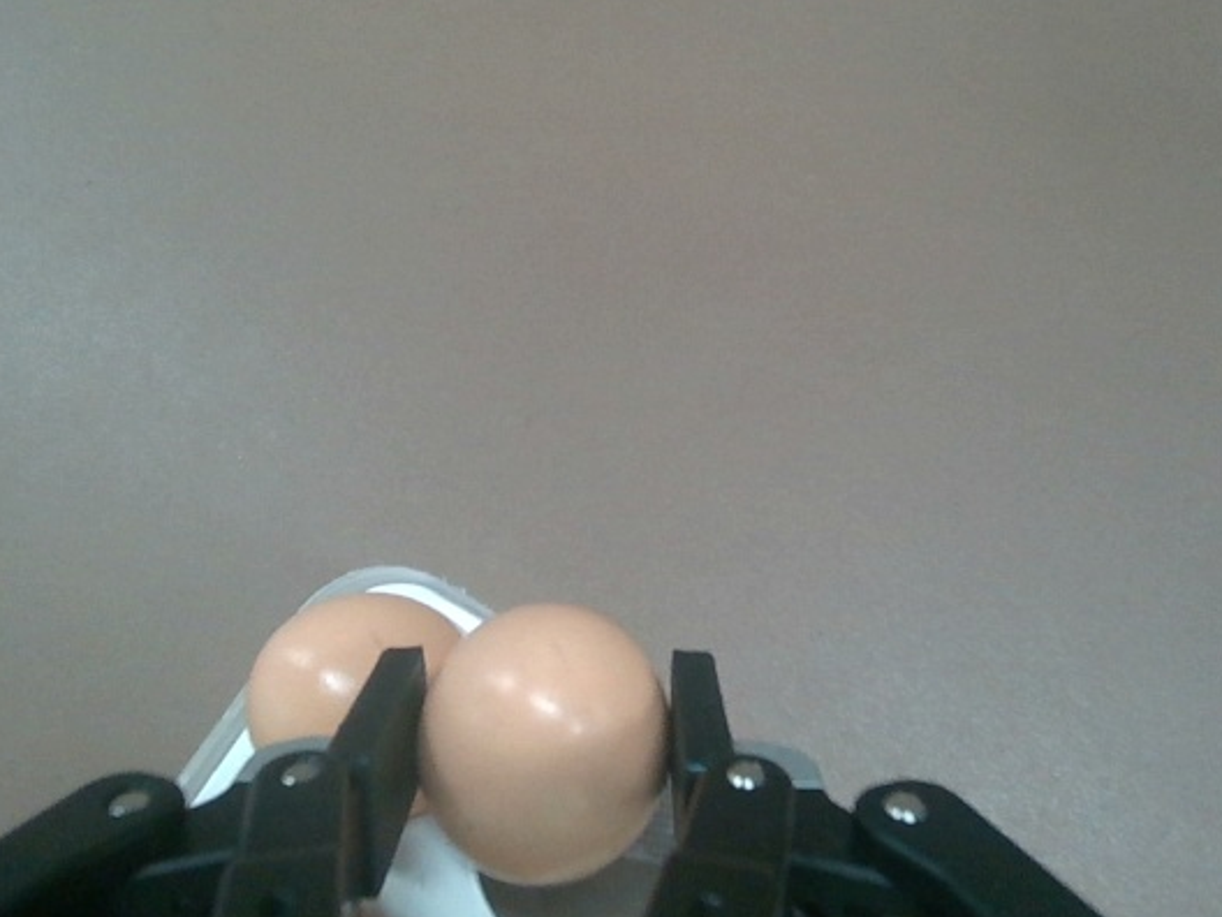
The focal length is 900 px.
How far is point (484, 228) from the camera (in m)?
0.290
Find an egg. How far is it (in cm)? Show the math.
Position in the image: (547, 712)
Opposite edges: (542, 605), (542, 883)
Span in pixels = 883 - 605 = 278 px
Actual span ≈ 4.2 cm
Distance from the camera = focal length · actual span / span in pixels = 900 · 4.2 / 278 = 13.6 cm
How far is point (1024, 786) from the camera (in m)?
0.193
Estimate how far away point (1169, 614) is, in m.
0.207
